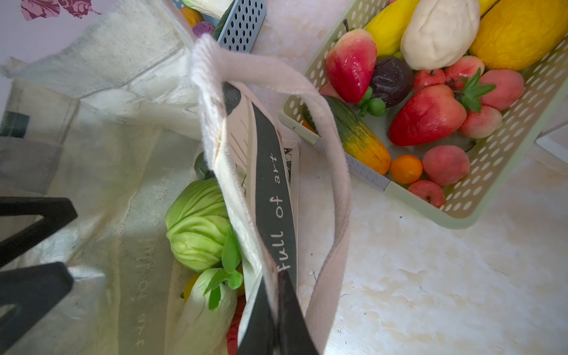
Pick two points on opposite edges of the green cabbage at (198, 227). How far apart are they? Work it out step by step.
Actual size ≈ 8.5 cm
Opposite edges: (186, 187), (210, 267)
Apparent size = √((210 − 186)² + (267 − 187)²) = 84 px
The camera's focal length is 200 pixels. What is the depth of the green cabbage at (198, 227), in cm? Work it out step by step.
Depth = focal length × actual size ÷ apparent size = 200 × 8.5 ÷ 84 = 20.2 cm
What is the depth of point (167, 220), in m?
0.225
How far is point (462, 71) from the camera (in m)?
0.230
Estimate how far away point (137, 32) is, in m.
0.102
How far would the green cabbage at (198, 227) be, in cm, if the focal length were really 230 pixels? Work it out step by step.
Depth = focal length × actual size ÷ apparent size = 230 × 8.5 ÷ 84 = 23.3 cm
